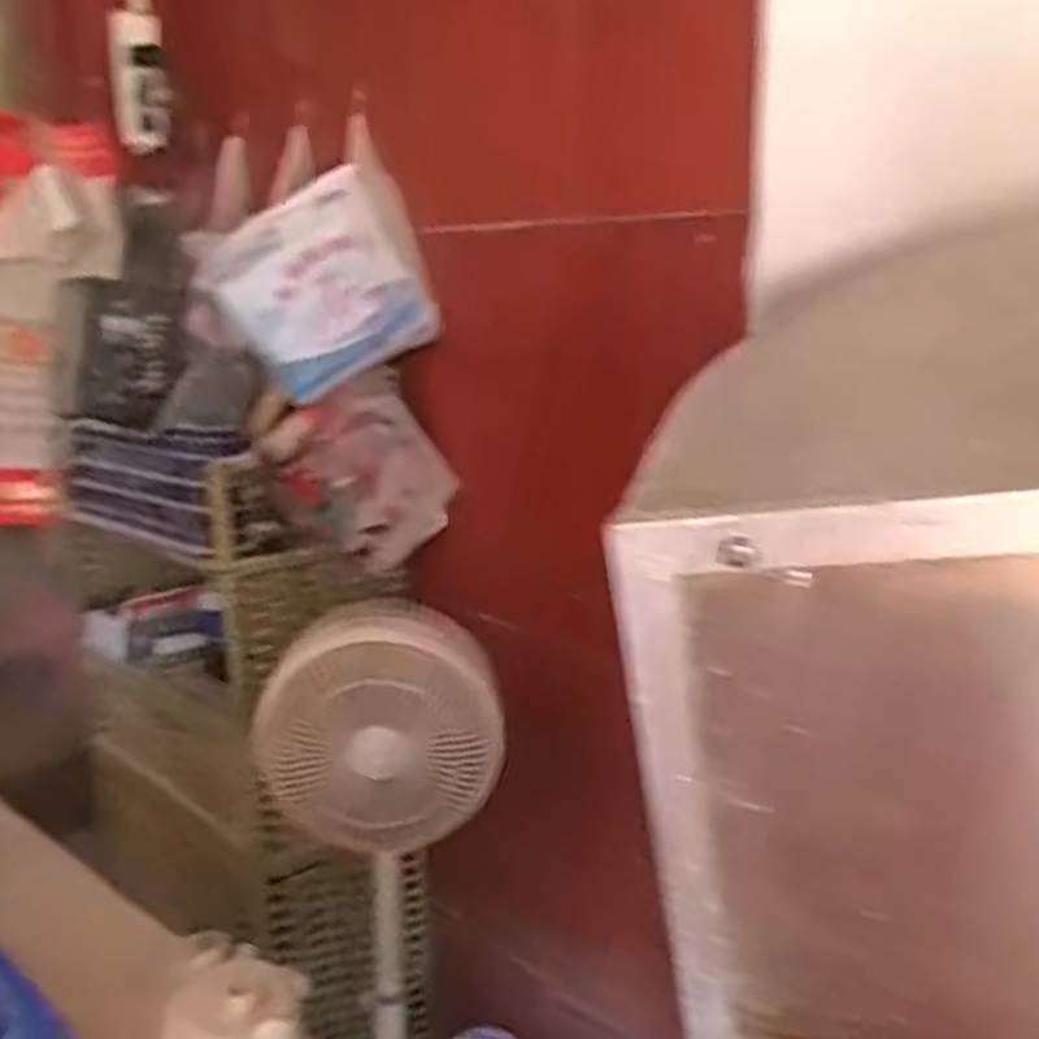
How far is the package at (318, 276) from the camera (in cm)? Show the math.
Opposite edges: (359, 114), (294, 403)
Actual span ≈ 37.2 cm
Span in pixels = √((359 − 294)² + (403 − 114)²) = 296 px
Focal length ≈ 1040 px
Depth = focal length × actual span / span in pixels = 1040 × 37.2 / 296 = 130.7 cm
